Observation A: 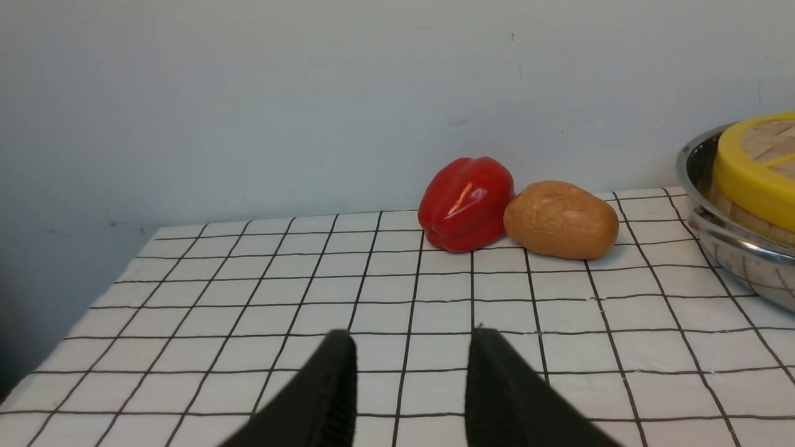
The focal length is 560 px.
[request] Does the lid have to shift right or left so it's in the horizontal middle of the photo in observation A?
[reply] left
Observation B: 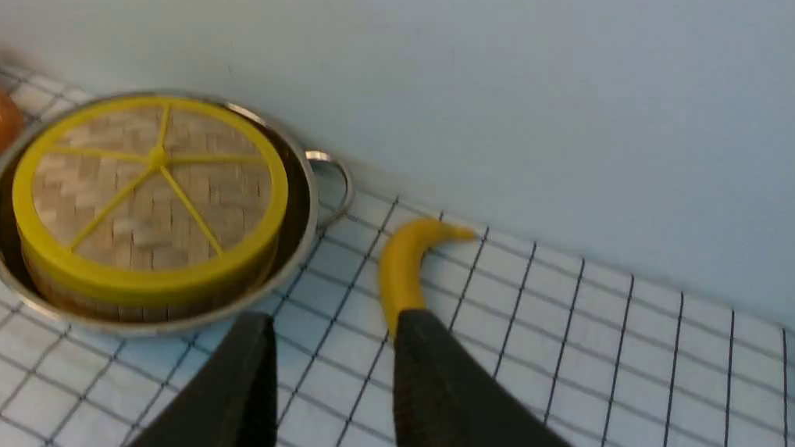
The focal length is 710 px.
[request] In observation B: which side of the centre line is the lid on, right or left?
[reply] left
